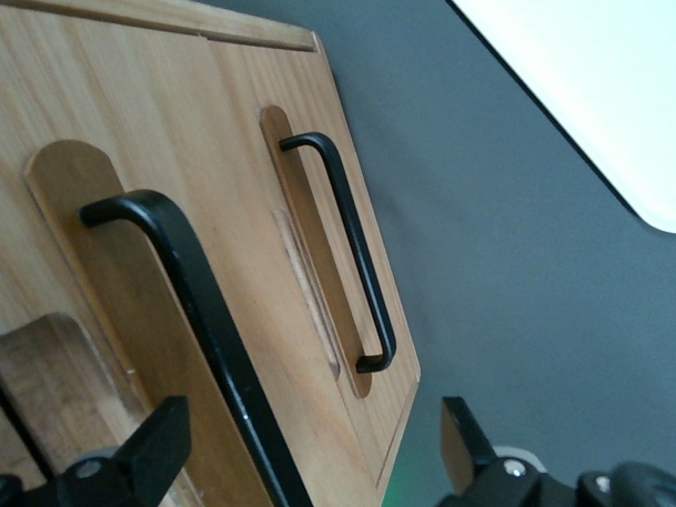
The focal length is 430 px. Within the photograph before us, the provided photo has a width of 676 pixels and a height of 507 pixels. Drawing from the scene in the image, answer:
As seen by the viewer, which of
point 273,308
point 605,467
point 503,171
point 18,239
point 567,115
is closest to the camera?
point 18,239

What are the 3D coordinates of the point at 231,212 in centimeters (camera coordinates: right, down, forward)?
(-5.3, -2.0, 21.3)

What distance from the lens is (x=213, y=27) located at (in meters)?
0.230

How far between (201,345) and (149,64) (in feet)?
0.409

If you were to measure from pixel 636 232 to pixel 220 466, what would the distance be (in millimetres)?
334

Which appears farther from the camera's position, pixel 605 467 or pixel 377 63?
pixel 605 467

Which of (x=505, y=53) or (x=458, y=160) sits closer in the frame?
(x=505, y=53)

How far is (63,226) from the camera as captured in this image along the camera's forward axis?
5.17 inches

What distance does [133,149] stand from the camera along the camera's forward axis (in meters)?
0.166

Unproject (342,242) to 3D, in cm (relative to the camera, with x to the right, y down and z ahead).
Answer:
(0.3, -0.8, 31.3)

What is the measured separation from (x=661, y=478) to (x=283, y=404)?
166 millimetres

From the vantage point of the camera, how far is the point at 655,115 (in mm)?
293

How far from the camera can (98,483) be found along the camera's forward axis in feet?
0.305

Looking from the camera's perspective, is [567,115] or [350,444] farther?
[567,115]

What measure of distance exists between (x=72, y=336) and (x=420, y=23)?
318 millimetres

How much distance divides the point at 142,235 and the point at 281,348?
0.332ft

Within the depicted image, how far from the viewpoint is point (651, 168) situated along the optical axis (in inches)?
11.98

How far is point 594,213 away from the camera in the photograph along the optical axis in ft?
1.089

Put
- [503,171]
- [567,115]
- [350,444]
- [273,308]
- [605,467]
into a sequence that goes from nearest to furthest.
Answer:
[273,308] → [350,444] → [567,115] → [503,171] → [605,467]

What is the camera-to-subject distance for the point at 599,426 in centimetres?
39.5

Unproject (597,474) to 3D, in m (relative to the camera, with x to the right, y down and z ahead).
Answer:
(0.057, 0.049, 0.093)

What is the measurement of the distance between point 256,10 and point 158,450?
1.209ft

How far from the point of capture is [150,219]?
12.8 centimetres
